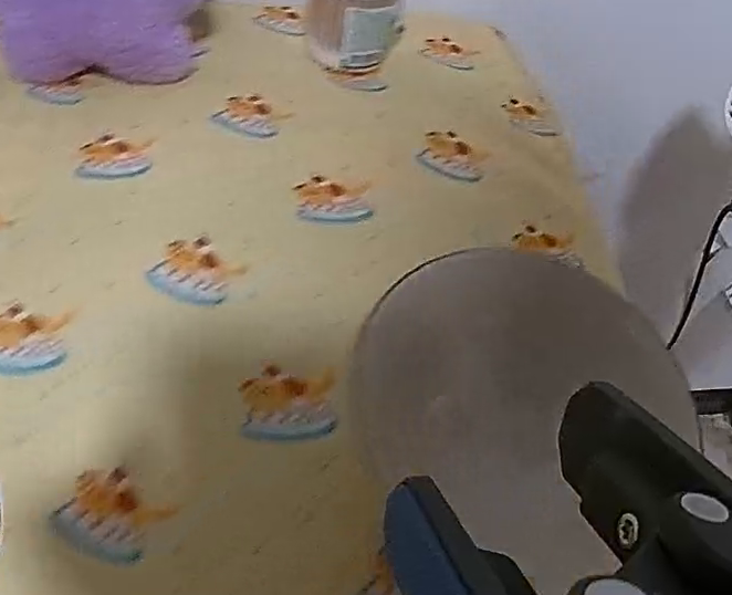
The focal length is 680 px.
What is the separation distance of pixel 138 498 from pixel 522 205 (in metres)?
0.249

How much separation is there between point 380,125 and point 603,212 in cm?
40.6

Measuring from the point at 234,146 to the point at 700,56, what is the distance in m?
0.462

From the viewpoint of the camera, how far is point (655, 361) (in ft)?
0.766

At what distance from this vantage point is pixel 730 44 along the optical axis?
0.544 meters

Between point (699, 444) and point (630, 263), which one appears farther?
point (630, 263)

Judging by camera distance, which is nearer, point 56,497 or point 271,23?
point 56,497

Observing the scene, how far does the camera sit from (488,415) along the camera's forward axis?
246 millimetres

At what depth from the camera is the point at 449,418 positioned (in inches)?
9.52

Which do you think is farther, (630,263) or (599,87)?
(630,263)

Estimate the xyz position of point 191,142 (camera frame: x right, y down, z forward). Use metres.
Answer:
(-0.091, -0.084, 0.349)

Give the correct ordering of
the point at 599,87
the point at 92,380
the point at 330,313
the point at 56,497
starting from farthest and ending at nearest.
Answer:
the point at 599,87 > the point at 330,313 > the point at 92,380 > the point at 56,497

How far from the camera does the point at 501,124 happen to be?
40.8cm

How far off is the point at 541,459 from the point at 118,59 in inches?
11.91

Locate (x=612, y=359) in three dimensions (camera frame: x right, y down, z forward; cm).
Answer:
(9.2, 2.2, 24.1)

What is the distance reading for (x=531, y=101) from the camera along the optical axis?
1.424ft

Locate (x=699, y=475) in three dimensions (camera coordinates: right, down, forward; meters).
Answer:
(0.048, 0.024, 0.085)

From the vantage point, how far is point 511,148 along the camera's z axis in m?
0.395

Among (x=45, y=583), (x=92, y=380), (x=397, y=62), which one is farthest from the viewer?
(x=397, y=62)

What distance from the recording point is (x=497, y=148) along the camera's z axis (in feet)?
1.289

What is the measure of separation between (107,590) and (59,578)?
18 mm

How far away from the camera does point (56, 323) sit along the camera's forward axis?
0.876 ft

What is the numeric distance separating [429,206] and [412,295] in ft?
0.439
